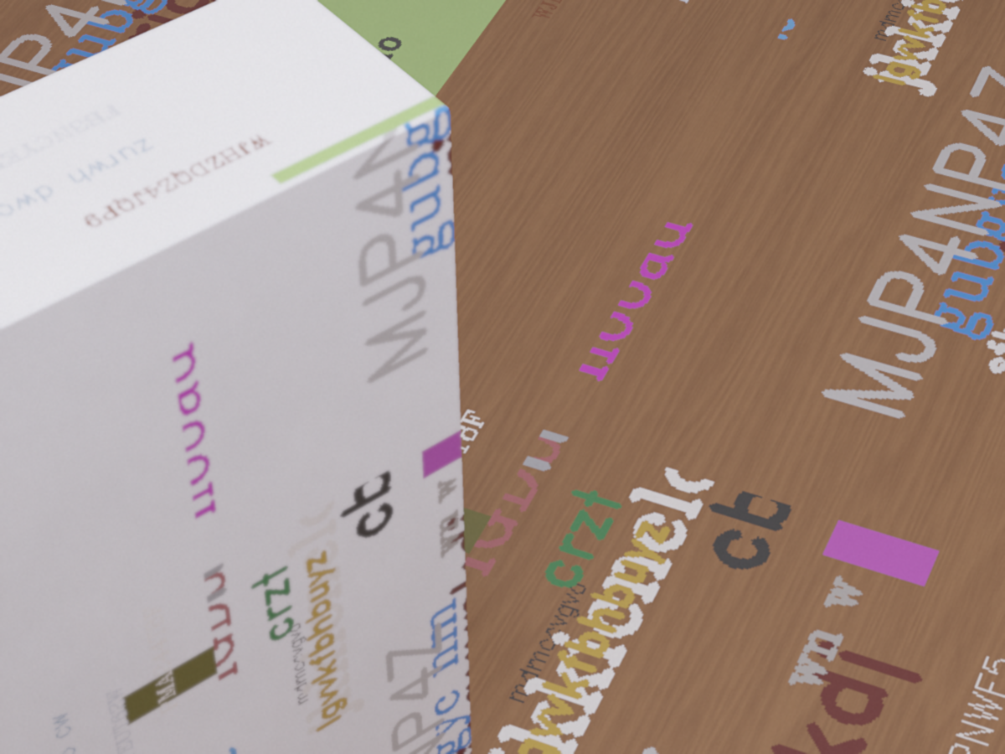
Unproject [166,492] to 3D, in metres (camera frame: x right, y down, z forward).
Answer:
(-0.064, 0.022, 0.482)

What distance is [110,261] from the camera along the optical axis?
1.445 feet

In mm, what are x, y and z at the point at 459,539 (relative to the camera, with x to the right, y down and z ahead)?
(-9, 36, 554)

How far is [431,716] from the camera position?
1.932ft

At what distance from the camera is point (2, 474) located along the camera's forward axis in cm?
45.0

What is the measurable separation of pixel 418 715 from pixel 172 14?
459 millimetres

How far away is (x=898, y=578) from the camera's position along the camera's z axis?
765mm

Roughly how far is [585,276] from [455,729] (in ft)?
0.96

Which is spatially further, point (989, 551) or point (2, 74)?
point (2, 74)

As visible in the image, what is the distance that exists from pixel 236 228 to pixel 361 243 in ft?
0.10

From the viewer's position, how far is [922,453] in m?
0.80

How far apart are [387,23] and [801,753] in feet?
1.22

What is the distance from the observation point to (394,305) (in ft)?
1.62

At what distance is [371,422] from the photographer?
51.0cm

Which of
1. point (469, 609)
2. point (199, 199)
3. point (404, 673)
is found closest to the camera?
point (199, 199)

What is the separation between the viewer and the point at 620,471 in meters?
0.80

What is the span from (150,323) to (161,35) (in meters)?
0.07

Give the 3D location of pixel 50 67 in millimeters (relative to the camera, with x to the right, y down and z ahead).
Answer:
(-171, -117, 951)

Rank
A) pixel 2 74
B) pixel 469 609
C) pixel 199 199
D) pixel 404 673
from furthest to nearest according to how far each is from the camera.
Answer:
pixel 2 74
pixel 469 609
pixel 404 673
pixel 199 199

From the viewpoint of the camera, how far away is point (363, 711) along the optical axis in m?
0.57

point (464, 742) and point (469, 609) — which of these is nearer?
point (464, 742)

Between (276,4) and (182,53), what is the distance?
0.02 metres
